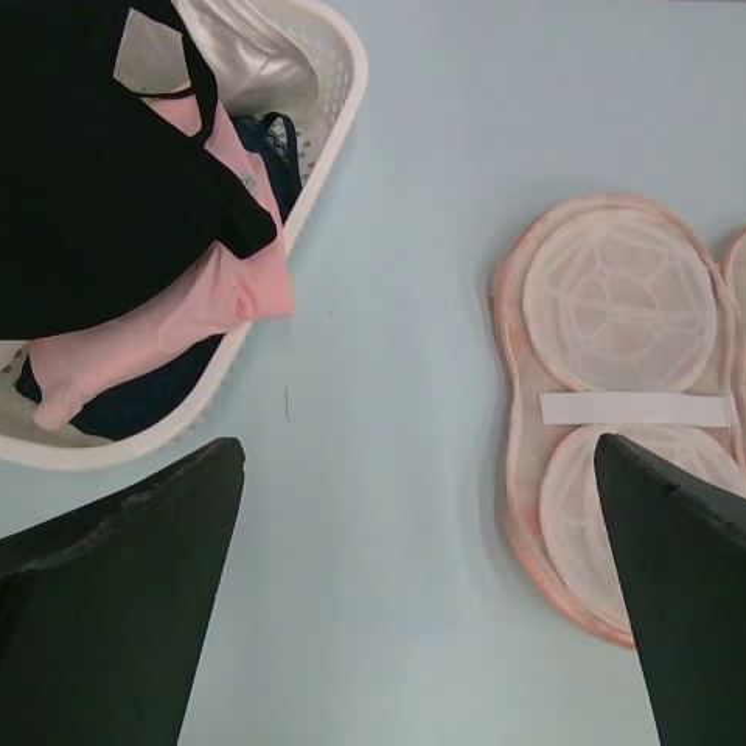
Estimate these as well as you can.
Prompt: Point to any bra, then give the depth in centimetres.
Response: column 62, row 171, 28.6 cm

